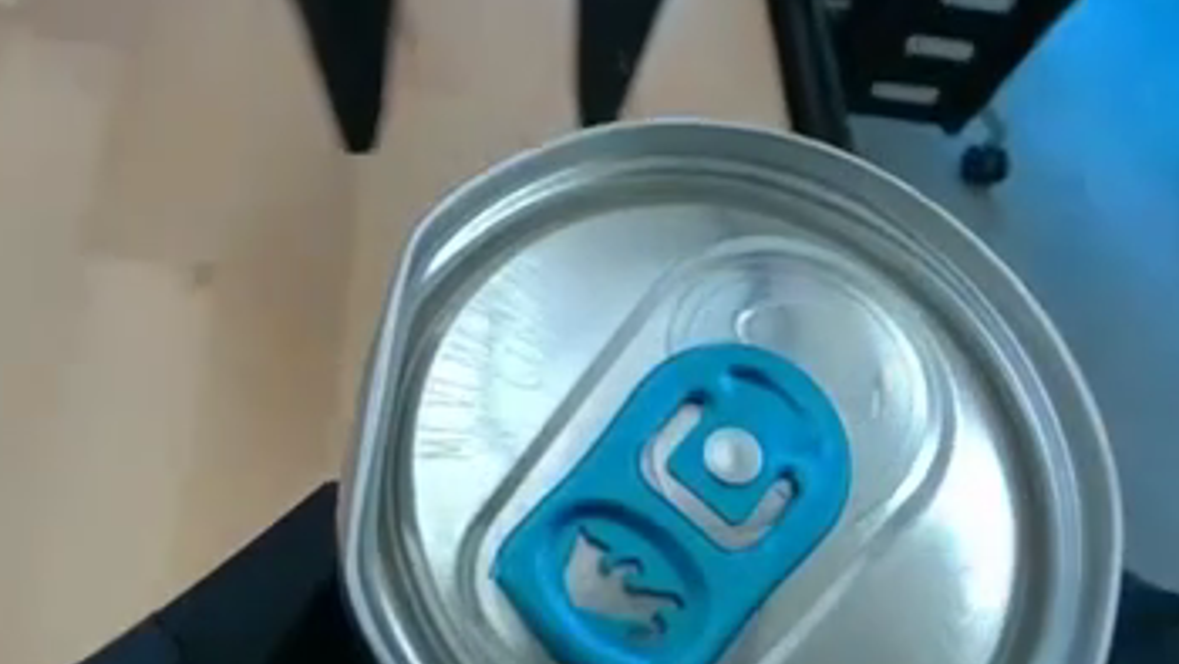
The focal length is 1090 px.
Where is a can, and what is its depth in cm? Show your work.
Pixel: (732, 547)
Edge pixels: (356, 439), (1116, 591)
Apparent span = √((1116 - 356)² + (591 - 439)²) = 775 px
True span ≈ 5.4 cm
Depth = focal length · true span / apparent span = 1090 · 5.4 / 775 = 7.6 cm
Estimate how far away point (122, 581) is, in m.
0.330
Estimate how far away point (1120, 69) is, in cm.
183.5
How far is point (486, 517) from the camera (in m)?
0.080
